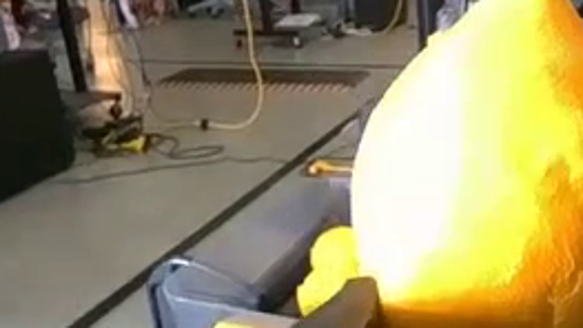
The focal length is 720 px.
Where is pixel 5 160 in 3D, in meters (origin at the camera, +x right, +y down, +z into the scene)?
(-1.223, -0.009, 3.507)

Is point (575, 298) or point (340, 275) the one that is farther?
point (340, 275)

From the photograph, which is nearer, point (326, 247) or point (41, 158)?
point (326, 247)

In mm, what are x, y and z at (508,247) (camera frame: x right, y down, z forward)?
(28, 11, 90)

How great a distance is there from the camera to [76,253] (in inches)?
112.74

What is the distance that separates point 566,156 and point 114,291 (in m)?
2.573

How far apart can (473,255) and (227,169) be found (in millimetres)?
3416

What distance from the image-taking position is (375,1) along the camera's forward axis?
204.85 inches

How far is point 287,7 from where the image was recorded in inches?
212.57

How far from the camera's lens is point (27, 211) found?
3344mm

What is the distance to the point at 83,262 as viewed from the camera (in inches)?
109.98

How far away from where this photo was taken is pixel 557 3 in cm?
10.1

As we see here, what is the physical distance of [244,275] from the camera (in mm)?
516

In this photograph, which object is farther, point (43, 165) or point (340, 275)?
point (43, 165)

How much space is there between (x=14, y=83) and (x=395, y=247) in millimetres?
3641

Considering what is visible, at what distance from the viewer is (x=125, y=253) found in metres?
2.801

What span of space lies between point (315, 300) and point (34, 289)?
2.388 metres

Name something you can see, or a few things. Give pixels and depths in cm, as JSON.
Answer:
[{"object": "lemon", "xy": [499, 220], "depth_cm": 9.1}]
